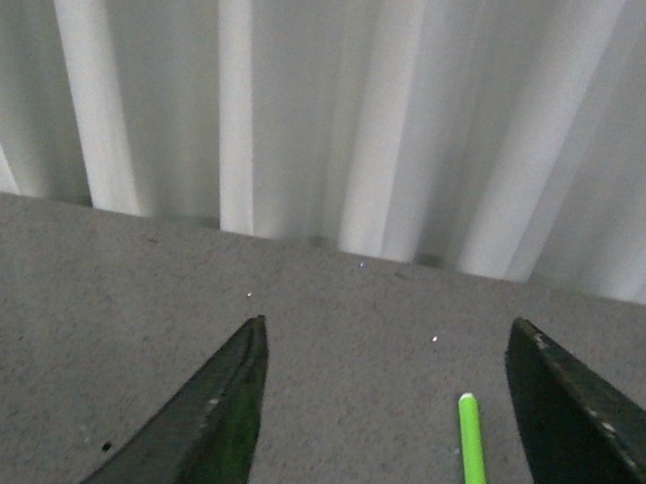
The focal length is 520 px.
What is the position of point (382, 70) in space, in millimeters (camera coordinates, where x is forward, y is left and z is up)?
(465, -54, 156)

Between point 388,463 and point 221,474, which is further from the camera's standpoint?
point 388,463

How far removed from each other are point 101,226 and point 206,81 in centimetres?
22.2

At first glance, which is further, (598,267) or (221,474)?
(598,267)

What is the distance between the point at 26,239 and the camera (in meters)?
0.578

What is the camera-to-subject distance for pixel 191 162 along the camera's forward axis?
1.951ft

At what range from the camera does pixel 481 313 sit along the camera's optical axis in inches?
21.50

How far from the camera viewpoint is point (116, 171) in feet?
1.896

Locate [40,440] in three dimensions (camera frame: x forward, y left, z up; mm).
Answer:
(388, 208, -147)

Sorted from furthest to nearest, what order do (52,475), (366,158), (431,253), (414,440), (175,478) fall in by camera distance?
(431,253)
(366,158)
(414,440)
(52,475)
(175,478)

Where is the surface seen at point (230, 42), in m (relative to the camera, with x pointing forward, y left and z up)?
(0.452, 0.082, 0.176)

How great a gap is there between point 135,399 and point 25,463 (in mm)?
84

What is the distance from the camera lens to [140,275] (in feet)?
1.796

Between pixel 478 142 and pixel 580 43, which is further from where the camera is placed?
pixel 478 142

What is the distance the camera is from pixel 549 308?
0.565 meters

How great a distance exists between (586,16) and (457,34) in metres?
0.106

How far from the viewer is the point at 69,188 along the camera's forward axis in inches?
25.83

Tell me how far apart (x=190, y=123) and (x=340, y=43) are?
18.6 cm

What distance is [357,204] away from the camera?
56.3cm

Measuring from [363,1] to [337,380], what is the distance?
33.6 cm

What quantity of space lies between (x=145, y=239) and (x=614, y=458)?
0.585 m

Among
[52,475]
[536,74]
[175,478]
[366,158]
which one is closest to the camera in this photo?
[175,478]

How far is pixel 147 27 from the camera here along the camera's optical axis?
496 mm
